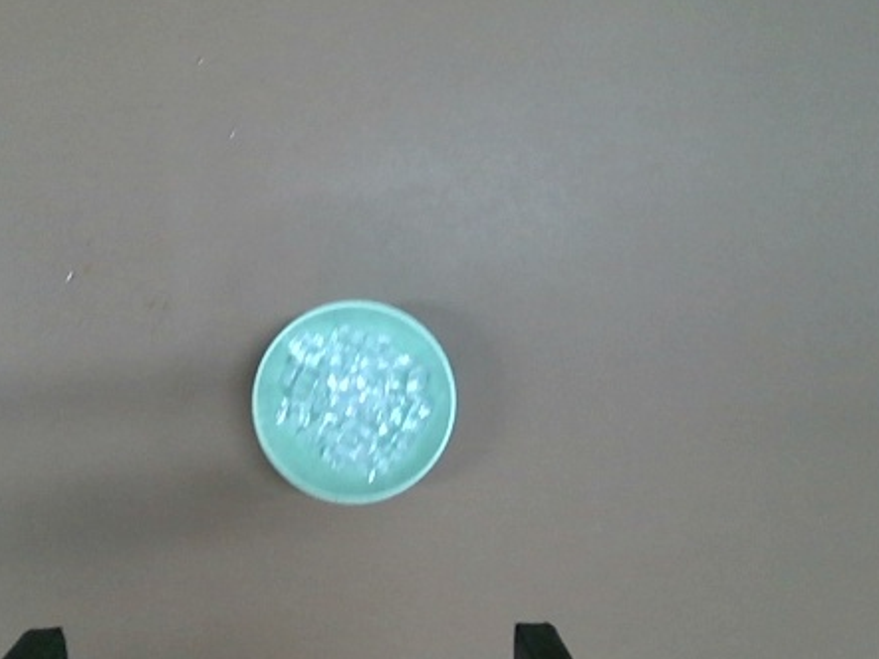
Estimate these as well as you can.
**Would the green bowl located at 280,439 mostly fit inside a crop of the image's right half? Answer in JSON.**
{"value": "no"}

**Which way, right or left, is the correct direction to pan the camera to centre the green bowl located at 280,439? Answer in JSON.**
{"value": "left"}

